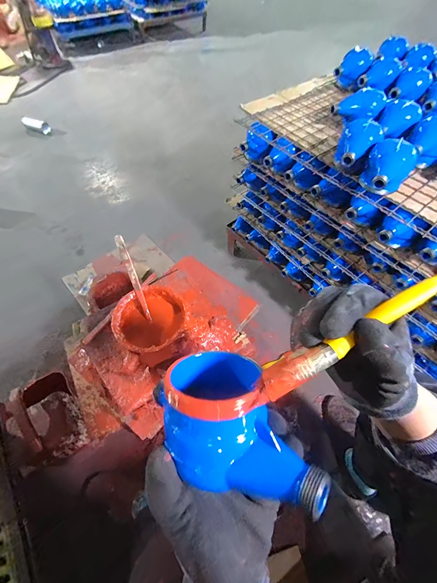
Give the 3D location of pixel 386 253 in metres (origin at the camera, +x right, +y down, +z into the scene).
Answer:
(0.402, -0.091, 0.629)

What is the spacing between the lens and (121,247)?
531 millimetres

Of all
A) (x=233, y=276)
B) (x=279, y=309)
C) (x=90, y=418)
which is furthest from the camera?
(x=233, y=276)

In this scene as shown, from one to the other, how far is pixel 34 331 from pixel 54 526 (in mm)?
665

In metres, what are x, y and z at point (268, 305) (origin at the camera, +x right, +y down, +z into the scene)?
(0.196, 0.054, 1.029)

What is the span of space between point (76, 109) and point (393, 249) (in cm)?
255.2

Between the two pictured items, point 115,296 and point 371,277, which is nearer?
point 371,277

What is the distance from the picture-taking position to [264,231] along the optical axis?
3.067 feet

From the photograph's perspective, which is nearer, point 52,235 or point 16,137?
point 52,235

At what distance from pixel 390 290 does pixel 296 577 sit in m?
0.729

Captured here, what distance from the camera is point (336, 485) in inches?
28.46

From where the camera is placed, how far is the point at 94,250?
1.292 m

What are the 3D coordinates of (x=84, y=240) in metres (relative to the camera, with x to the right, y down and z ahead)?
(-0.679, -0.260, 1.335)

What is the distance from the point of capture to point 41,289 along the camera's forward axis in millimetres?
1135

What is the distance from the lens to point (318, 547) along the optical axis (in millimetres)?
641

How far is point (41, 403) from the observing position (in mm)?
601

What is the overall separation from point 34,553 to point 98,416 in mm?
334

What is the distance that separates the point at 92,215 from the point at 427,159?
4.724ft

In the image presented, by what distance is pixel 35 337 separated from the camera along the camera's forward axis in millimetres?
1035

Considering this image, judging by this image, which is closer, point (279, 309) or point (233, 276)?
point (279, 309)

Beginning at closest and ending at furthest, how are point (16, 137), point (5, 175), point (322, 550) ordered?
point (322, 550) < point (5, 175) < point (16, 137)

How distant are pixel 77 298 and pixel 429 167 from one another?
4.104 ft

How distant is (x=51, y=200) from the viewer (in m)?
1.536
